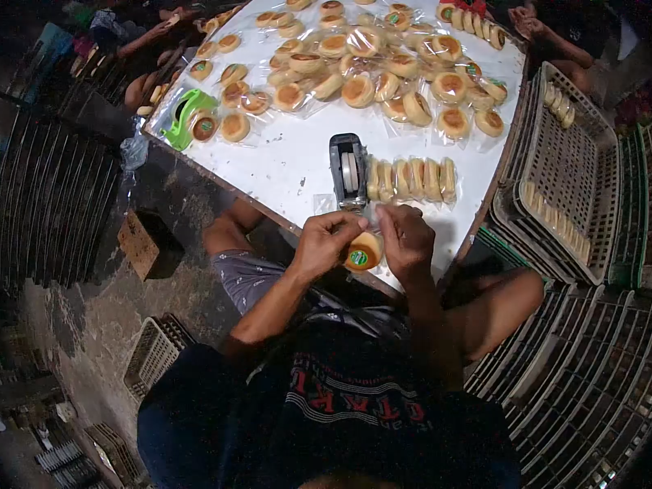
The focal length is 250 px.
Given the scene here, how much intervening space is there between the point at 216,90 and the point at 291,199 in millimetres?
480

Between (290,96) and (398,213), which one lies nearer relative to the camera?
(398,213)

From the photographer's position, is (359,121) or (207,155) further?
(207,155)

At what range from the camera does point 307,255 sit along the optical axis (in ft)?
1.140

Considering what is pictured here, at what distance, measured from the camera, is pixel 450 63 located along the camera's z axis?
47.9 centimetres

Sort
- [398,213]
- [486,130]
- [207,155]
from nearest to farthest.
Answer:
1. [398,213]
2. [486,130]
3. [207,155]

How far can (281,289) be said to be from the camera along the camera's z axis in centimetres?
35.5

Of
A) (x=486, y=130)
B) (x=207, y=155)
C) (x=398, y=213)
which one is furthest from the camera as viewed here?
(x=207, y=155)

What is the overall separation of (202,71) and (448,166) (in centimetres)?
84.0

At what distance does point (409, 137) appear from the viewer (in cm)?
57.4

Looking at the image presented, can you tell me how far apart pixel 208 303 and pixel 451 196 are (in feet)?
3.027

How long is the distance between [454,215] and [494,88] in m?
0.385

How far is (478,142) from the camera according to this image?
1.733 feet

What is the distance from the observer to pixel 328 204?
595 mm

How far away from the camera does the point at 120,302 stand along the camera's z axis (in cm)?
93.4

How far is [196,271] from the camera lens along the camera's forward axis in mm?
935

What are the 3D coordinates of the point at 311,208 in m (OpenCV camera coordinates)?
(-0.034, -0.086, 0.600)

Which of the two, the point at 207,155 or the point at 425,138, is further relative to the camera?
the point at 207,155

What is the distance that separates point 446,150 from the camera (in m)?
0.553

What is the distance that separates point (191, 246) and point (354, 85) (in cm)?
87.0

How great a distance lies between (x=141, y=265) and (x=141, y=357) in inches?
18.97

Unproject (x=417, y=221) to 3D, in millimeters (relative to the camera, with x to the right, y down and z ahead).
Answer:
(127, -32, 334)

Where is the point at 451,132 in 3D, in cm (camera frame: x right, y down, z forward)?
(31.9, -28.1, 52.9)
